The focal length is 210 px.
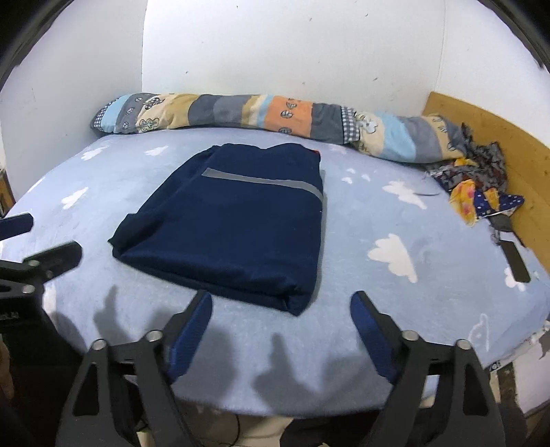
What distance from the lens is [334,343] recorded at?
20.1 cm

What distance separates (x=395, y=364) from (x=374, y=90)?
1411 millimetres

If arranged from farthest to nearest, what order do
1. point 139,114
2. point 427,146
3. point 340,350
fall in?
point 139,114 > point 427,146 > point 340,350

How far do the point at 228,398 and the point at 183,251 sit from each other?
0.164 metres

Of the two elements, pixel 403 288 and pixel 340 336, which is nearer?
pixel 340 336

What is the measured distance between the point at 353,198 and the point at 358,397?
36.2 cm

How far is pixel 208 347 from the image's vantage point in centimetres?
18.6

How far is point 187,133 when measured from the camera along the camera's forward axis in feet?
2.212

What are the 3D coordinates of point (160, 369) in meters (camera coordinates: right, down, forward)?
(-0.041, 0.046, 0.054)

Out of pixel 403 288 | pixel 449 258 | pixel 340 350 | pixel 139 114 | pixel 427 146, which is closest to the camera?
pixel 340 350

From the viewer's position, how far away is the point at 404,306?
0.764 feet

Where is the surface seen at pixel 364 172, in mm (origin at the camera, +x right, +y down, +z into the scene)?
(242, -177, 536)

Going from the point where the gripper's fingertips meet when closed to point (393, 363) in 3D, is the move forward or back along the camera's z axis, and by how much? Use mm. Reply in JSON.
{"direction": "back", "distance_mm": 69}

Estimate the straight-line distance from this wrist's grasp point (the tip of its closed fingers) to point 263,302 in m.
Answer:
0.103

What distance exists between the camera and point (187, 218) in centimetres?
25.9

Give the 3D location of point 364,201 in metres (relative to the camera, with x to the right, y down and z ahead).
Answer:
(0.180, -0.072, 0.410)

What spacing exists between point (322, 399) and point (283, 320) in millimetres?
98

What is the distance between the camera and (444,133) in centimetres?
54.3

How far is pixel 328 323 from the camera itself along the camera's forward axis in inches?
8.59

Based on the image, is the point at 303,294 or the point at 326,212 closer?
the point at 303,294

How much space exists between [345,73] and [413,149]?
716 millimetres

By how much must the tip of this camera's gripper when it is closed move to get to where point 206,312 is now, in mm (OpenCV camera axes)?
(-38, 3, -30)

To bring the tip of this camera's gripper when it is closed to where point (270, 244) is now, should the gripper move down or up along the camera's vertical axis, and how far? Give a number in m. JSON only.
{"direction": "up", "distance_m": 0.027}

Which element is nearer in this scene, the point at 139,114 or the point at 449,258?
the point at 449,258

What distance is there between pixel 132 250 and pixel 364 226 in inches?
14.07

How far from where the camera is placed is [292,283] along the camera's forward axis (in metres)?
0.200

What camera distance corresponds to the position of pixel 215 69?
3.062 feet
